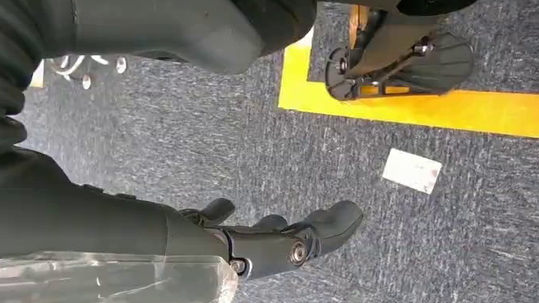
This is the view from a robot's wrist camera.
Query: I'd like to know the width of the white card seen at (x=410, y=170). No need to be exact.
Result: 5 cm.
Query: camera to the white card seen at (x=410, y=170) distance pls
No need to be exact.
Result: 57 cm.
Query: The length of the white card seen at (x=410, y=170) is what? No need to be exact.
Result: 8 cm.
